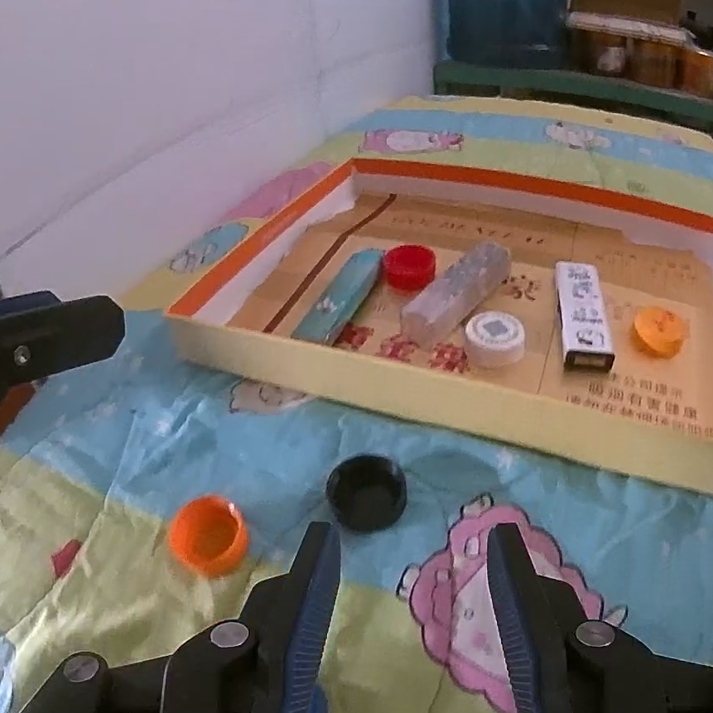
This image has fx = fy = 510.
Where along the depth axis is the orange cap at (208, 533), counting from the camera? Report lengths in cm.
18 centimetres
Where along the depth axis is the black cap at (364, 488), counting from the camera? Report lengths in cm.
19 centimetres
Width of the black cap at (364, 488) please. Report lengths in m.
0.03 metres
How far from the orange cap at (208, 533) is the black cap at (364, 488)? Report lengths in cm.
7 centimetres
